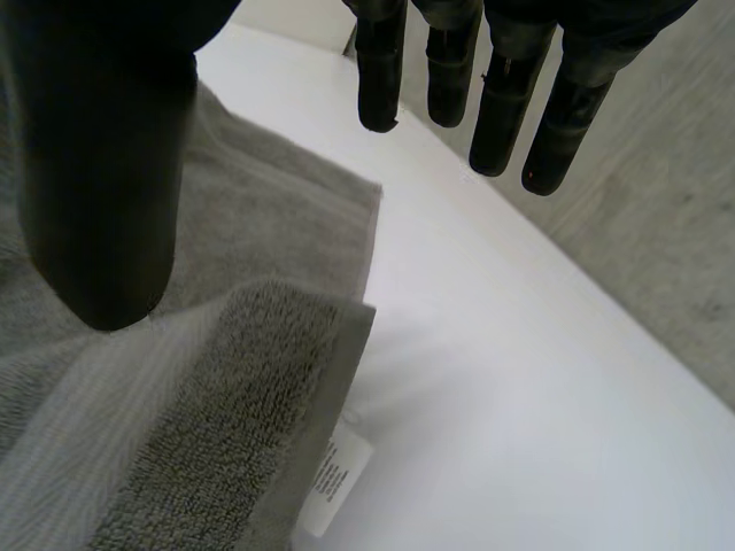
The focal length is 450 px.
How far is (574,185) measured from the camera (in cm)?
63.7

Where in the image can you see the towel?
(208, 380)

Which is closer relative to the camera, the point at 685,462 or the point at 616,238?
the point at 685,462

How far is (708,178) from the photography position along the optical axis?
20.74 inches

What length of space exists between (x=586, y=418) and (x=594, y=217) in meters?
0.33

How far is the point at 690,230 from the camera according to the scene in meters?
0.54

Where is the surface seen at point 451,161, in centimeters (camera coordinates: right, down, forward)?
(14.4, -18.0, 73.5)

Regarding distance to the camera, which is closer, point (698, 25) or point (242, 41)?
point (698, 25)

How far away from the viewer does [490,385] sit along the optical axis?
370 mm

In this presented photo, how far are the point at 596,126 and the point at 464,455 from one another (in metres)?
0.51

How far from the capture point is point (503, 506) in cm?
29.1

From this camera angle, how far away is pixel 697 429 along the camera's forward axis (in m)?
0.47

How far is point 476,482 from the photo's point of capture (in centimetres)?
29.5

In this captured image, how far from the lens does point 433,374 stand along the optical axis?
0.35 meters

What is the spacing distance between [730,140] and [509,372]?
1.286 feet

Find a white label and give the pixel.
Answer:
[334, 475]

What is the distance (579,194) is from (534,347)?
298 millimetres

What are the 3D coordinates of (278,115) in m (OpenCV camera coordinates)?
(-0.110, -0.203, 0.585)

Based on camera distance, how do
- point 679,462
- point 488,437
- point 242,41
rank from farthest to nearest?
point 242,41
point 679,462
point 488,437
